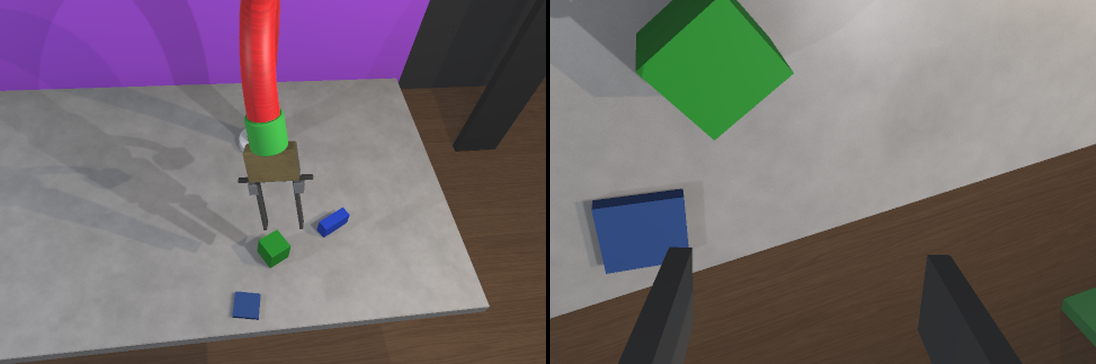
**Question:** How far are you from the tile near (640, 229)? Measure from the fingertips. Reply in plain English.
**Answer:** Around 17.5 cm, I'd say.

